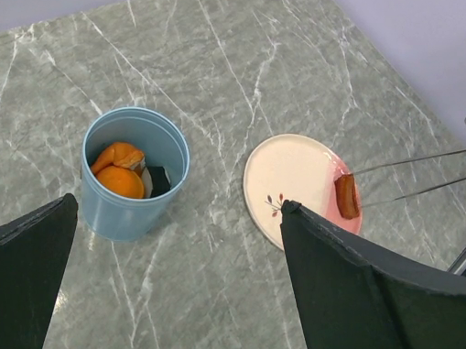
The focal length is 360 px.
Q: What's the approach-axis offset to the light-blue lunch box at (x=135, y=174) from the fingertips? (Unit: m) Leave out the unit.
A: 0.169
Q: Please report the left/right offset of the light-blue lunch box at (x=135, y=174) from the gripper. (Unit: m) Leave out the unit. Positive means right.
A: -0.060
